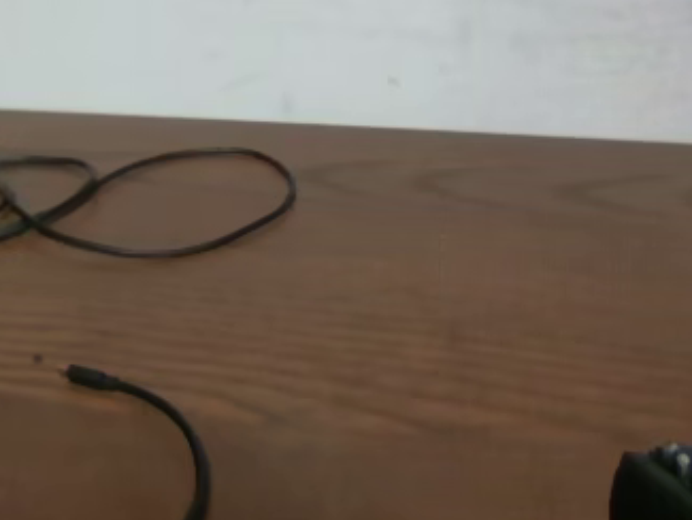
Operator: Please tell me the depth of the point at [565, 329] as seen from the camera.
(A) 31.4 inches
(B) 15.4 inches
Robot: B
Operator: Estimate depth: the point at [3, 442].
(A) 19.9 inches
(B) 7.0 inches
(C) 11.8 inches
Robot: C
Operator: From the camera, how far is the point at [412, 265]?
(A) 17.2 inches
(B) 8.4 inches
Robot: A
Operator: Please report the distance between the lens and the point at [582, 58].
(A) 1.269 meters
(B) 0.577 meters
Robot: B
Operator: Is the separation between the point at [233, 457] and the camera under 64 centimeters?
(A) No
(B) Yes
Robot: B
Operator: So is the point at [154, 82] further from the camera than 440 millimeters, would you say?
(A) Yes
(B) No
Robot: A
